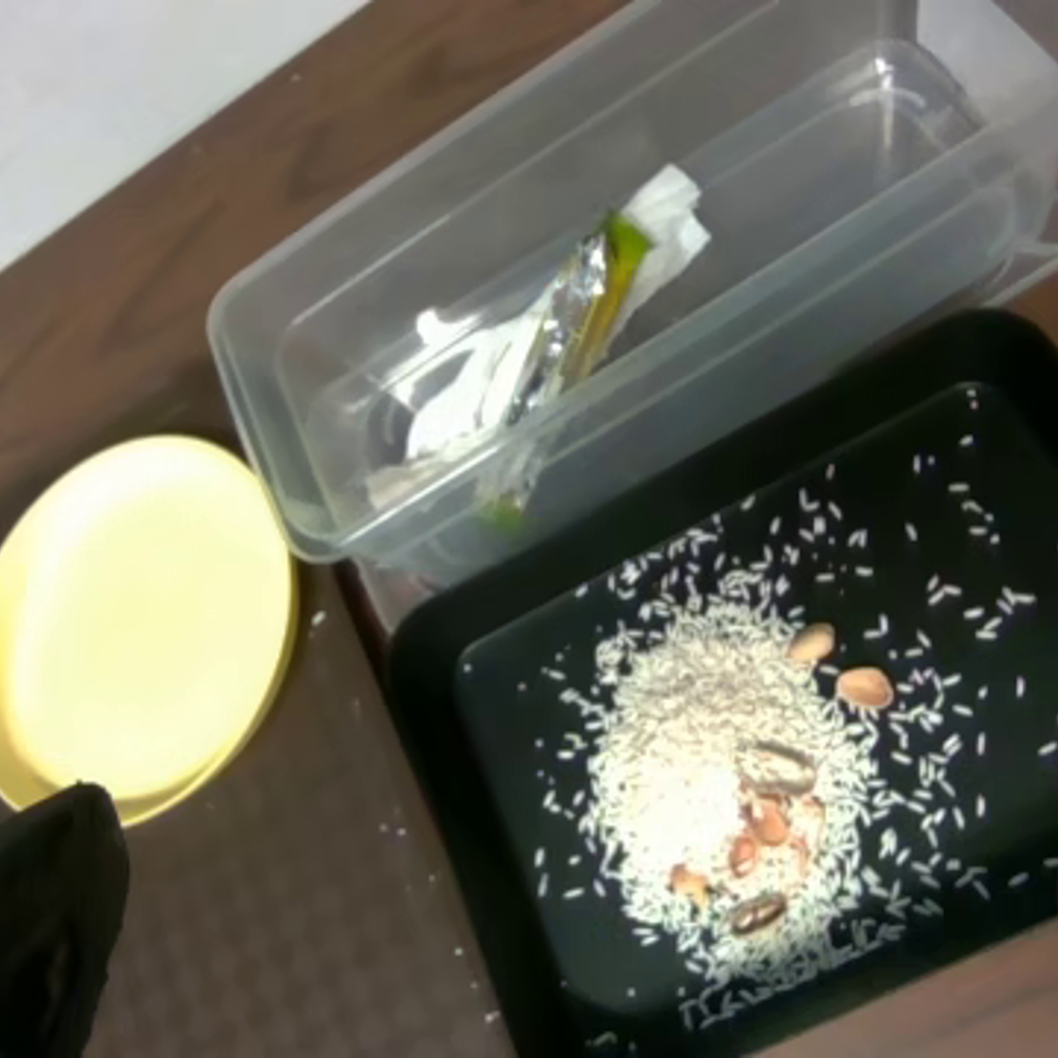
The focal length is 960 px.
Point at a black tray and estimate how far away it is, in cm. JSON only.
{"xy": [965, 409], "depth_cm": 36.0}
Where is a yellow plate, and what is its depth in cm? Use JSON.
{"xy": [136, 601], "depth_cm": 45.8}
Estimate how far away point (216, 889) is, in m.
0.402
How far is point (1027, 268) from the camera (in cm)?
37.3
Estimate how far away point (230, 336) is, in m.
0.365
